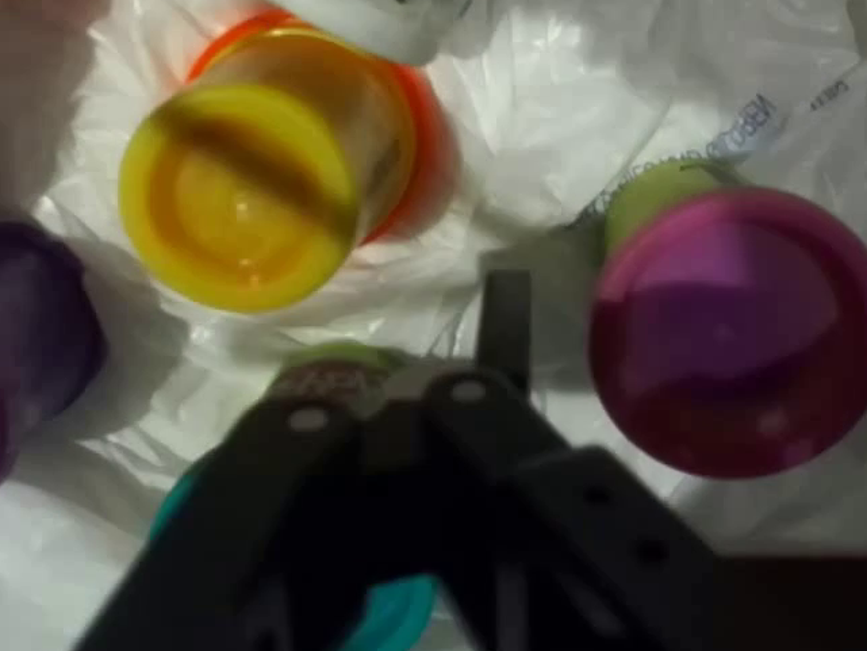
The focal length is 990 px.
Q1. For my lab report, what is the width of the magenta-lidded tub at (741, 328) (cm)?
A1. It's about 5.1 cm across.

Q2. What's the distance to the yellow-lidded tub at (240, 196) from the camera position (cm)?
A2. Estimated at 15.5 cm.

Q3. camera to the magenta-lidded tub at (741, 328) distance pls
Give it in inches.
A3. Close to 6.6 in.

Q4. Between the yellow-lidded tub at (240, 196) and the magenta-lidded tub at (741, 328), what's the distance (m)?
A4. They're about 0.085 m apart.

